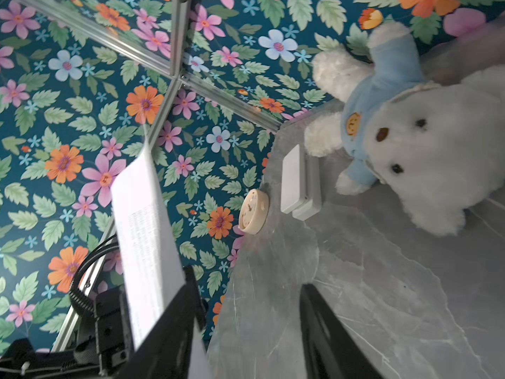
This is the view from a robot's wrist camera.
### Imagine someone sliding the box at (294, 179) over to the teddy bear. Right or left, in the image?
right

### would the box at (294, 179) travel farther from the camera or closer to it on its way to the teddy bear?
closer

